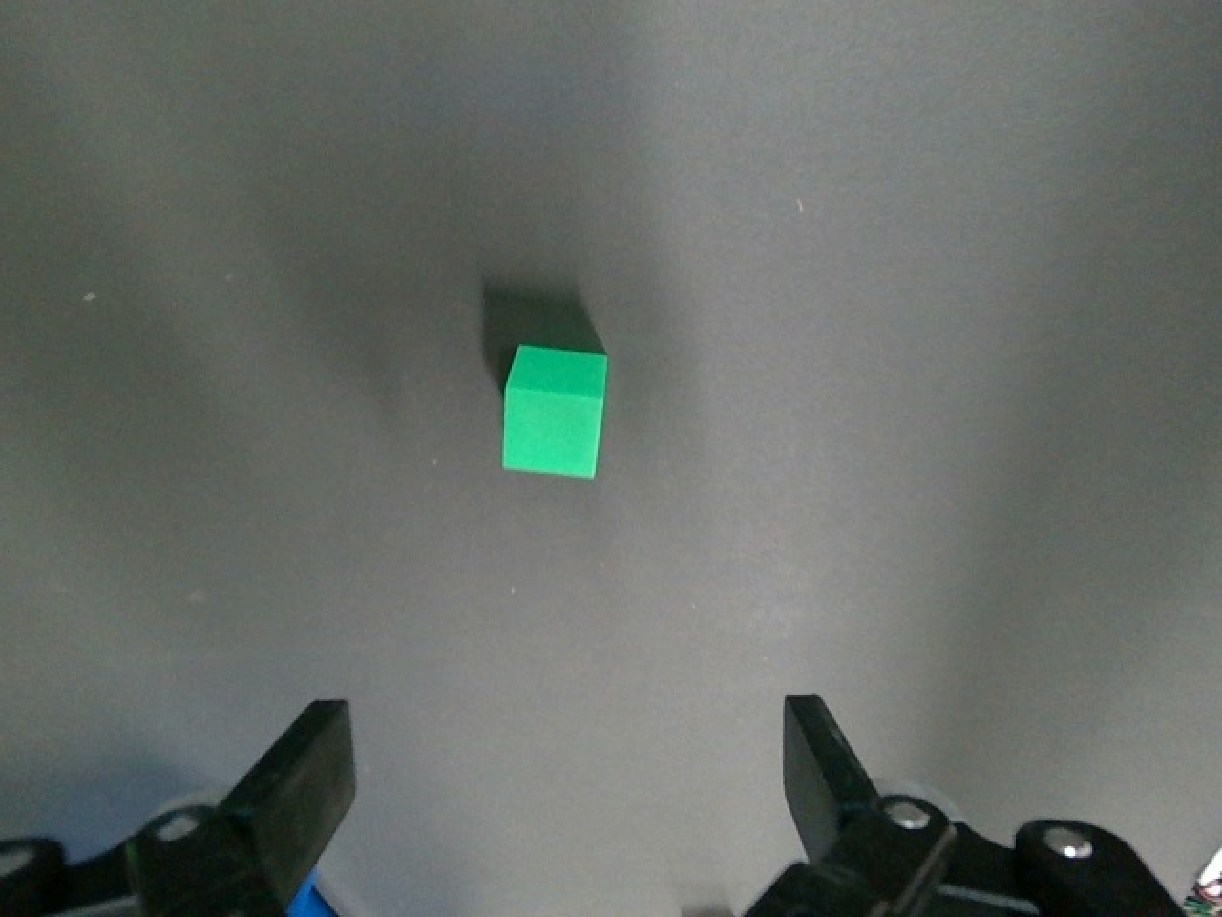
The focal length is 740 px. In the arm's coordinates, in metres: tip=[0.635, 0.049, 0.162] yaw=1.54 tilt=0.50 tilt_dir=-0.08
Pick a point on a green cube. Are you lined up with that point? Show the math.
Green cube: pixel (558, 386)
Spot straight below the gripper: (596, 442)
Offset right in the picture ≈ -0.014 m
Offset up in the picture ≈ 0.021 m
Picture right, in the arm's axes = (cos(yaw), sin(yaw)) = (cos(1.54), sin(1.54)) = (0.031, 1.000)
Picture up, in the arm's axes = (-sin(yaw), cos(yaw)) = (-1.000, 0.031)
Move = offset right × picture right + offset up × picture up = -0.014 × (0.031, 1.000) + 0.021 × (-1.000, 0.031) = (-0.021, -0.013) m
New position = tip + move = (0.635, 0.049) + (-0.021, -0.013) = (0.614, 0.036) m
Length of the move = √((-0.021)² + (-0.013)²) = 0.025 m
Lined up (within 0.02 m)? 0.025 ≥ 0.02, so no
